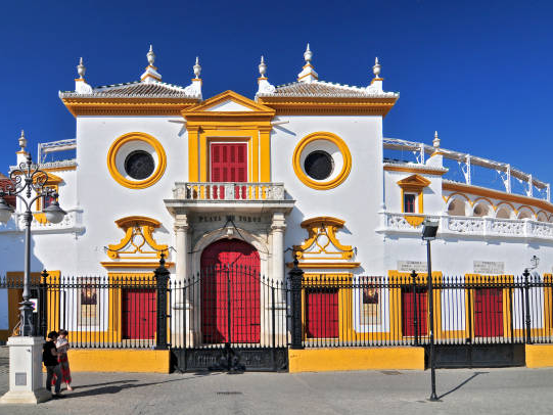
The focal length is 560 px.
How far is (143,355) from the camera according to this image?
13.9 meters

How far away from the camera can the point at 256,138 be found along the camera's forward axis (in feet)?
69.3

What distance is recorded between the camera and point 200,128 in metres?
21.0

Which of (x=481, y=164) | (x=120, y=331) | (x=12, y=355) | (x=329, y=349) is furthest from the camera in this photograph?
(x=481, y=164)

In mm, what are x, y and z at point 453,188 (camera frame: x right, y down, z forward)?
(8727, -934, 27554)

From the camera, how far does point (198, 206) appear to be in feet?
63.7

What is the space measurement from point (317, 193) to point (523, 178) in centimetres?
2256

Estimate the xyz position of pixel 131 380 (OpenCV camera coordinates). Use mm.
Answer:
(-3332, 3977, 12851)

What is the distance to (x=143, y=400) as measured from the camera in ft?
35.4

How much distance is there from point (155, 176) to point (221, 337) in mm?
6409

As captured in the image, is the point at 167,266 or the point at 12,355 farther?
the point at 167,266

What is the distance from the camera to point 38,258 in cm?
2076

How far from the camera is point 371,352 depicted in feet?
47.6

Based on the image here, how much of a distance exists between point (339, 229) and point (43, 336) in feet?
38.6

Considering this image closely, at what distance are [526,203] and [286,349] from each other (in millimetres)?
23353

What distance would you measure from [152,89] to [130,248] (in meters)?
6.37

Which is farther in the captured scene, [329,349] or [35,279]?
[35,279]

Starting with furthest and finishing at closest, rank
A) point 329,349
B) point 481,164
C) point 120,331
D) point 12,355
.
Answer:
1. point 481,164
2. point 120,331
3. point 329,349
4. point 12,355

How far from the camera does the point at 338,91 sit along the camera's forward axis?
72.7 feet

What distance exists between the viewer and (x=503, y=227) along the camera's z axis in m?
22.3

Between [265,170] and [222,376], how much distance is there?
9140mm

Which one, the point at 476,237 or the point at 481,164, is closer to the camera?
the point at 476,237

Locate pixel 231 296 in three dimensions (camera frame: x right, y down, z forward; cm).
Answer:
(-161, 320, 2001)
